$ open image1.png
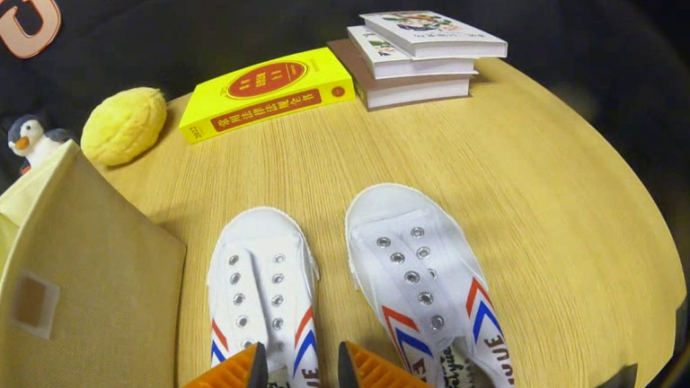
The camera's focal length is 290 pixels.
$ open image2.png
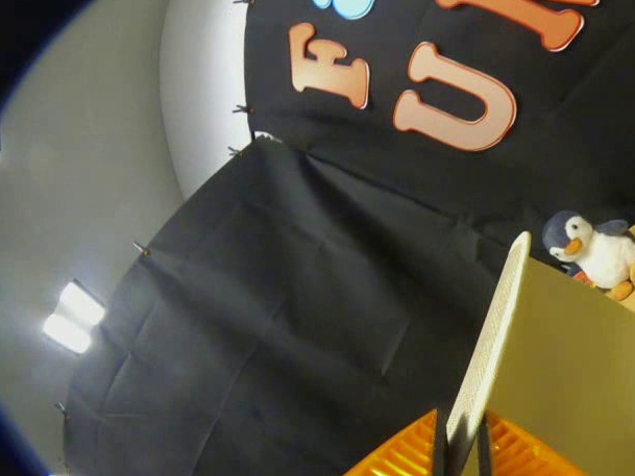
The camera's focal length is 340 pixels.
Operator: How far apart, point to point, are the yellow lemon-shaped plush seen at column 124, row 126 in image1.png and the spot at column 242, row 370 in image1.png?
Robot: 455 mm or so.
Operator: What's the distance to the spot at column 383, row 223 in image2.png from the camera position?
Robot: Roughly 1124 mm from the viewpoint.
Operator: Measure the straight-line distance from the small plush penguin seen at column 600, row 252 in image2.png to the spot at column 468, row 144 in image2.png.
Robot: Straight line: 486 mm.
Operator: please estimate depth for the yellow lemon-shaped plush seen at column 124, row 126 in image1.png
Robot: Close to 361 mm.
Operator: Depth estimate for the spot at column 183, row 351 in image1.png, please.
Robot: 190 mm.
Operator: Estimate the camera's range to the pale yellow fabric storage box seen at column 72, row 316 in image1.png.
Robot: Maybe 102 mm.
